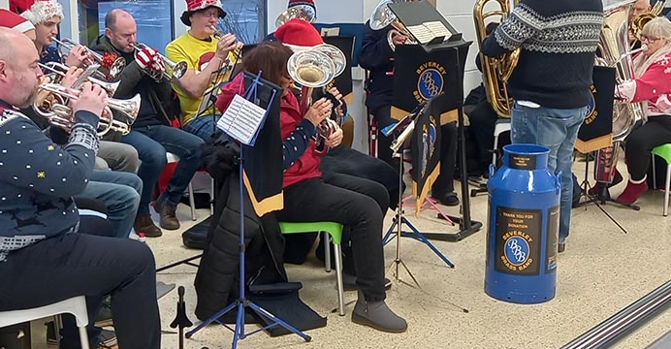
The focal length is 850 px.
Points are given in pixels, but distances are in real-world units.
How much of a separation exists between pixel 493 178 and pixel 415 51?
1.14m

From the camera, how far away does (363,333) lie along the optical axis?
3193mm

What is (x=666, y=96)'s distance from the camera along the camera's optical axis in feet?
15.2

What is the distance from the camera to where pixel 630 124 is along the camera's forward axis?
463cm

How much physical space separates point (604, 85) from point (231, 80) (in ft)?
6.74

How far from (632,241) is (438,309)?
141 cm

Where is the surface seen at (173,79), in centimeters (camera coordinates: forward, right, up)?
(438, -84, 49)

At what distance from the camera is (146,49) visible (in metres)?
4.11

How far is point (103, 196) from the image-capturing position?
325 cm

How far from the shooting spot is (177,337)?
10.3ft

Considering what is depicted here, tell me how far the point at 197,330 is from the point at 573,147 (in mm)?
2027

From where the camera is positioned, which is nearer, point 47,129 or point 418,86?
point 47,129

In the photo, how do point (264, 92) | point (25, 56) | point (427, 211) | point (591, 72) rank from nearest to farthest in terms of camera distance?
1. point (25, 56)
2. point (264, 92)
3. point (591, 72)
4. point (427, 211)

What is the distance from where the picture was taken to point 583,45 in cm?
368

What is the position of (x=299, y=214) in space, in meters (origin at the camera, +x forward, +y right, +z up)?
(3.17, -0.14, -0.15)

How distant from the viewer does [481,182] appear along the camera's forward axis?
5.47 meters

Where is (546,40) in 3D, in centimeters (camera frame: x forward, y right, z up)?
(365, 90, 58)

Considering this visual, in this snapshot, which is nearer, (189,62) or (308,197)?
(308,197)

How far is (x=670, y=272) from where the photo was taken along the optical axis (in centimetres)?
385

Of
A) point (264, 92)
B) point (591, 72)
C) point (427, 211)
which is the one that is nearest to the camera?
point (264, 92)

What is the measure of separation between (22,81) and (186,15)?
2.43m

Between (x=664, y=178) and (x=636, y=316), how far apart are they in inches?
163

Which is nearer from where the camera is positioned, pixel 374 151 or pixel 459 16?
pixel 374 151
